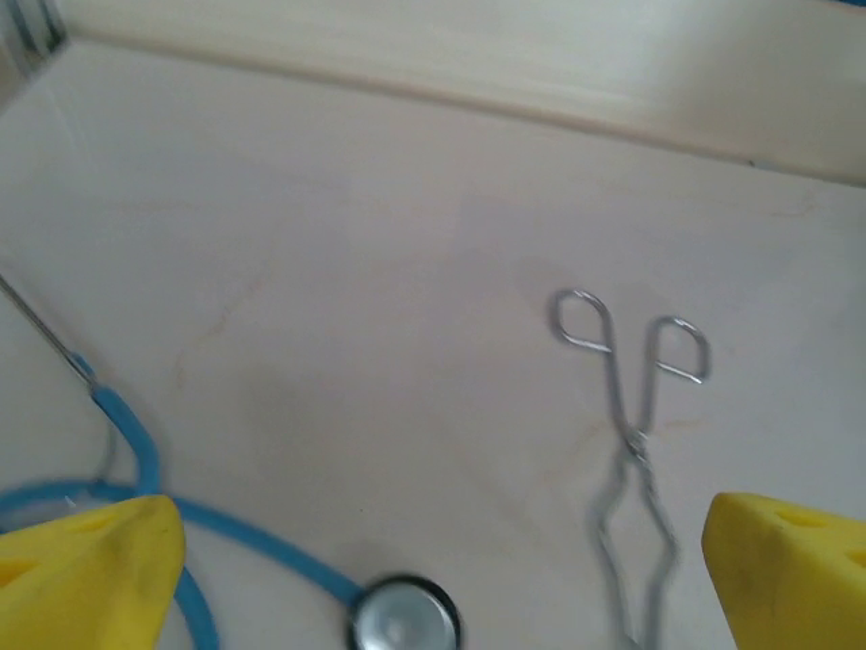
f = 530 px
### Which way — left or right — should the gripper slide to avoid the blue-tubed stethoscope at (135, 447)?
Right.

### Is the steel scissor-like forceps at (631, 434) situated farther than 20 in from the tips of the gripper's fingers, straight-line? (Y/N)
N.

